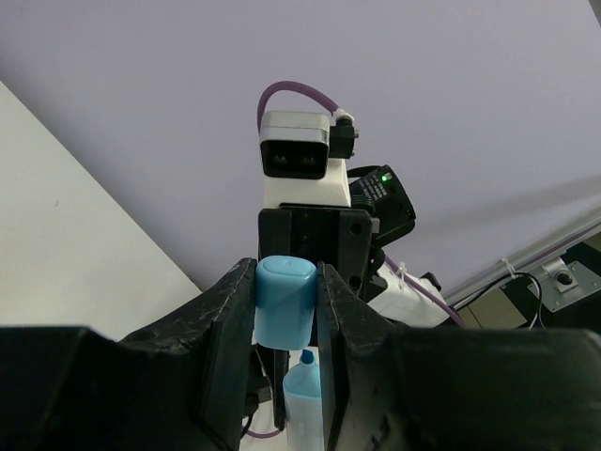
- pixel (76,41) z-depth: 662 millimetres
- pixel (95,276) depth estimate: 572 millimetres
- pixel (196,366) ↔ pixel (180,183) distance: 730 millimetres
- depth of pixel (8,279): 457 millimetres
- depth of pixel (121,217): 708 millimetres
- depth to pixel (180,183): 745 millimetres
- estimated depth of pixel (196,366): 60 millimetres
